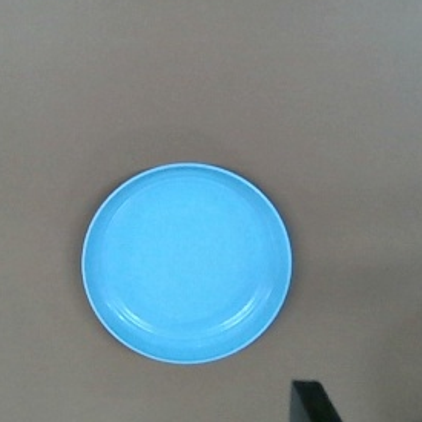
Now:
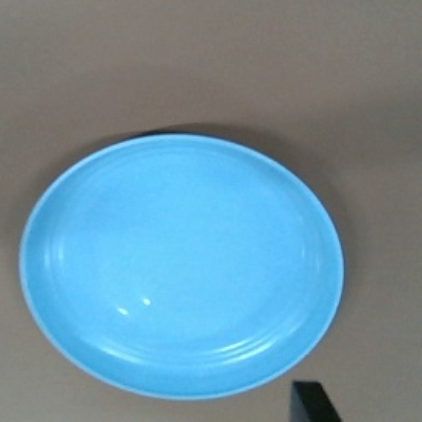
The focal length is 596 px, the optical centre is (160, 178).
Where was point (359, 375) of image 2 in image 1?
[302, 363]
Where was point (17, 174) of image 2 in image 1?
[92, 188]
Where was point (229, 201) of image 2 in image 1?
[225, 218]
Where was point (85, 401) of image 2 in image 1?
[102, 376]
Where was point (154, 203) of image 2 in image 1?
[177, 215]
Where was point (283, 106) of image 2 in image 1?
[261, 160]
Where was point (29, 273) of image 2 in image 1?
[89, 256]
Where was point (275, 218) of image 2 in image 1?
[253, 232]
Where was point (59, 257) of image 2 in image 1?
[109, 248]
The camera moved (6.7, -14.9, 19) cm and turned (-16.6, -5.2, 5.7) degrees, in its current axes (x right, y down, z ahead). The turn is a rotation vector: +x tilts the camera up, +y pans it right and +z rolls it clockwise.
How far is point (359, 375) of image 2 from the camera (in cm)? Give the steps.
In image 1: (302, 363)
Lens distortion: small
Without the rotation = (302, 363) rotated by (16.6, 5.2, -5.7) degrees = (363, 170)
Shift in y = 170 - 375 = -205 px
Pixels from centre = 170 - 178 = -8 px
Depth = (focal length · move down - pixels from centre · move ahead) / shift = (596 · (-14.9) - (-8) · 19) / (-205) = (-8880.4 - (-152)) / (-205) = -8728.4 / (-205) = 42.6 cm
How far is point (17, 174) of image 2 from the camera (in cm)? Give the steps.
In image 1: (92, 188)
Lens distortion: small
Without the rotation = (92, 188) rotated by (16.6, 5.2, -5.7) degrees = (138, 16)
Shift in y = 16 - 174 = -158 px
Pixels from centre = 16 - 178 = -162 px
Depth = (focal length · move down - pixels from centre · move ahead) / shift = (596 · (-14.9) - (-162) · 19) / (-158) = (-8880.4 - (-3078)) / (-158) = -5802.4 / (-158) = 36.7 cm
